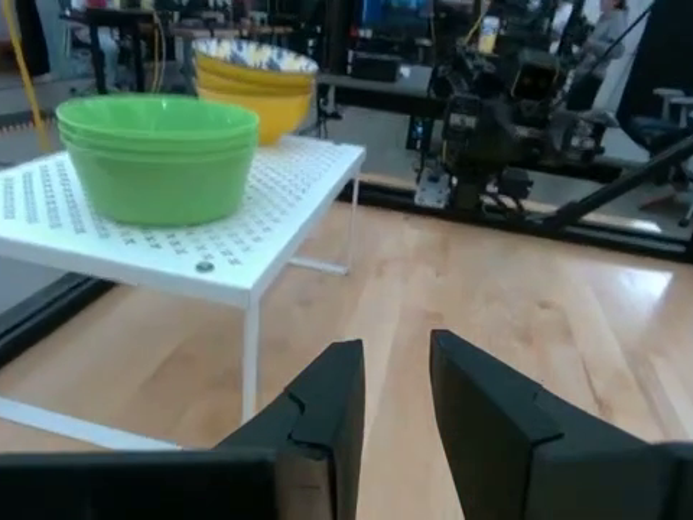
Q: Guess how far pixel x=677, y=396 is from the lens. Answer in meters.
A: around 0.434m
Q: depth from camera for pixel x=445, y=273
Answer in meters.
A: around 0.605m
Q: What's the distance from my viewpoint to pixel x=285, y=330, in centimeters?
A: around 46.7cm
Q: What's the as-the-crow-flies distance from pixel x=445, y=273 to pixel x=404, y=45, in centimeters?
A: around 77.7cm
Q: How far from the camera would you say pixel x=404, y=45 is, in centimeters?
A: around 115.6cm
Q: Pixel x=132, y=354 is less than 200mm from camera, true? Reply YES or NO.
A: NO
